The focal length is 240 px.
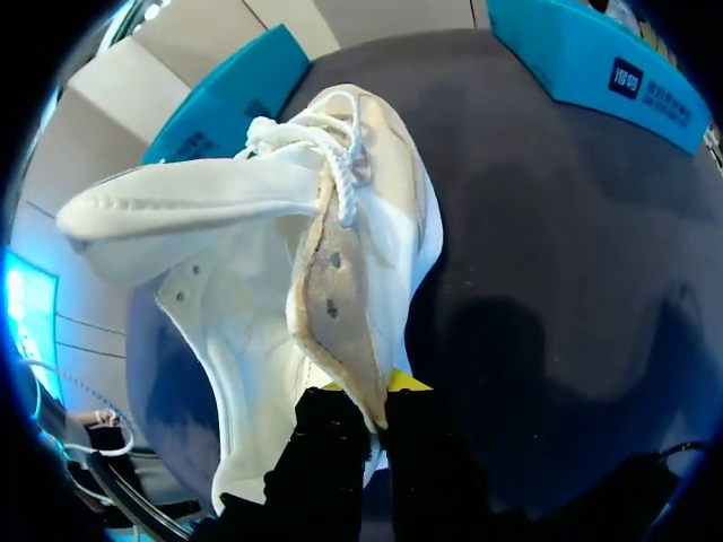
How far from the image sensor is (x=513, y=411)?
0.403 ft

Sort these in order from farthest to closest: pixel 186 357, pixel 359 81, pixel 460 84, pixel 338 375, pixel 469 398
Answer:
pixel 359 81, pixel 186 357, pixel 460 84, pixel 469 398, pixel 338 375

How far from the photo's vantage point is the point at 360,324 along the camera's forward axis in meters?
0.083

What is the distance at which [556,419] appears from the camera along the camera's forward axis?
109 mm

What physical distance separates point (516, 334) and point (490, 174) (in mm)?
129

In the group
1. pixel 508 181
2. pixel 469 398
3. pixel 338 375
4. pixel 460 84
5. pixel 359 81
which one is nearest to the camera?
pixel 338 375

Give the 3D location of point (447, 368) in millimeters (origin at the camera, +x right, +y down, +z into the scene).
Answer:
(47, 61, 146)

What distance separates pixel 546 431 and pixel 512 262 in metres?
0.128

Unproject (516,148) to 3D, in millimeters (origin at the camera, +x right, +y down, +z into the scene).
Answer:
(128, -119, 168)

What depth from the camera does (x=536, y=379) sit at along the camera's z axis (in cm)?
12.3

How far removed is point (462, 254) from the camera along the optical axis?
0.162 meters

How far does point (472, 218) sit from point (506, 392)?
5.03 inches

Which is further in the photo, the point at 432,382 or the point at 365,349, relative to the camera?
the point at 432,382

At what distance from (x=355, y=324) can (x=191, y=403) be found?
1.067ft

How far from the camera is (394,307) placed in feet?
0.334

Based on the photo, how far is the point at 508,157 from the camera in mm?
168

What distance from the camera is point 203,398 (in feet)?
0.695

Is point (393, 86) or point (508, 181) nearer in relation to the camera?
point (508, 181)

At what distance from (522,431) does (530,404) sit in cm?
2.1

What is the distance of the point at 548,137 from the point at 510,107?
0.185 feet

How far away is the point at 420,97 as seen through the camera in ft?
0.720

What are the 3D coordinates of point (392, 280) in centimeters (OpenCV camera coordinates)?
(0.7, 0.1, 10.3)
